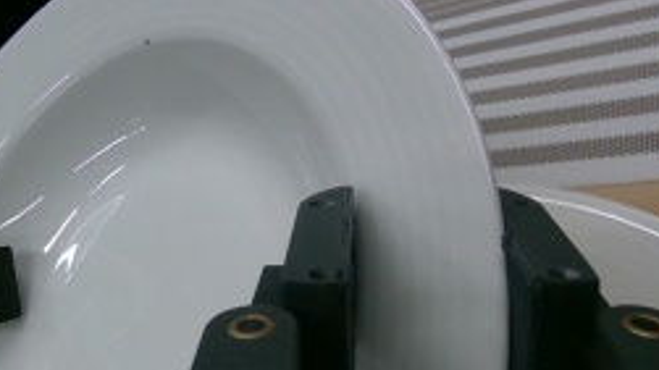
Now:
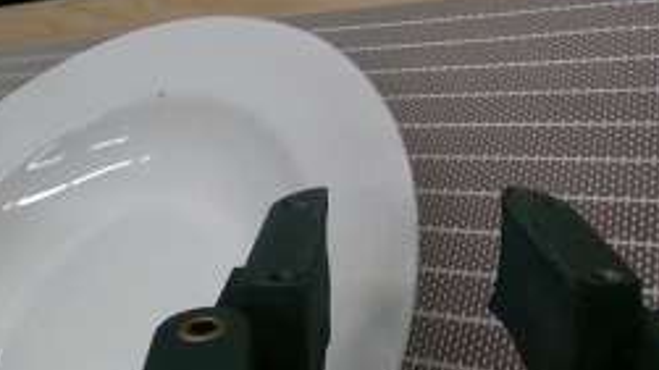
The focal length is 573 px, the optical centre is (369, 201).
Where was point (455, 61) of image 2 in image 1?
out of view
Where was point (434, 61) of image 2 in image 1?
out of view
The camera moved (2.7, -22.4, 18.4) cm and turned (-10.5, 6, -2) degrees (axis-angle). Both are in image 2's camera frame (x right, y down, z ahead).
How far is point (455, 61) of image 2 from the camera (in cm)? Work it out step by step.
Same point in image 1: out of view, so can't triangulate
Depth by eye ≈ 19.9 cm
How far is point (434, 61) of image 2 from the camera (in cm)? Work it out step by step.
Same point in image 1: out of view, so can't triangulate
Depth by eye ≈ 20.3 cm
